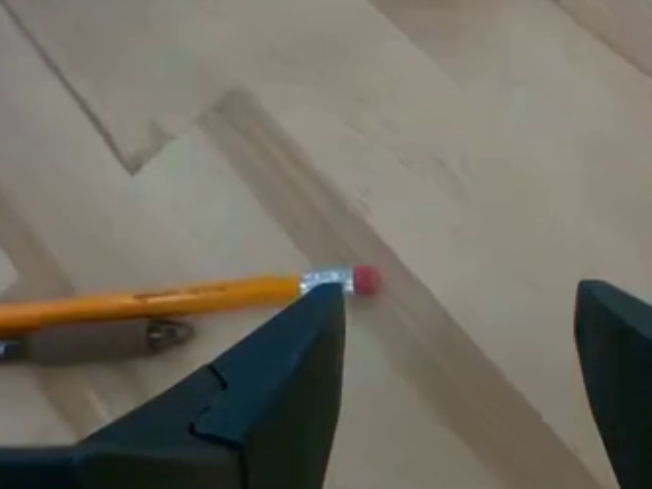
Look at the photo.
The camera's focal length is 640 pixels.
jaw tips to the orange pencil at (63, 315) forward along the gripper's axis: 2.4 inches
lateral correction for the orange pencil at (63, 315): left
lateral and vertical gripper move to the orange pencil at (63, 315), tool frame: left 4.3 inches, then down 1.4 inches
